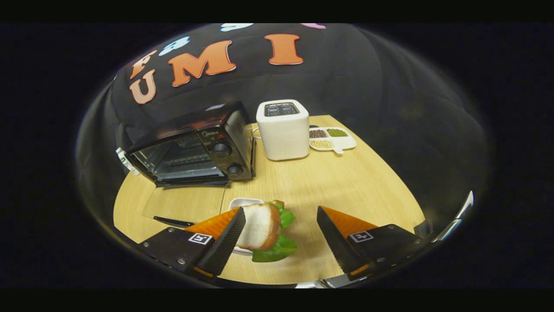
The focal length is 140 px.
Q: Along the viewing direction, how far away is the wooden table at (346, 182)?
A: about 30.1 cm
Q: What's the range from the camera to the surface at (180, 110)?
A: about 62.1 cm
Q: Distance from the white toaster at (282, 129) to the surface at (236, 182)?
A: about 18.6 cm
Q: Distance from the wooden table at (346, 182) to the divided white dish at (332, 138)?
A: about 17.3 cm
Q: Estimate the distance from the camera to the white toaster at (282, 129).
A: about 29.9 cm
Q: Checking: how far is the divided white dish at (332, 138) from my camera right now?
A: about 40.8 cm
Q: At what distance from the camera does the surface at (236, 182) appear?
A: about 34.2 cm
Q: Depth to the surface at (181, 166), please.
A: about 38.5 cm
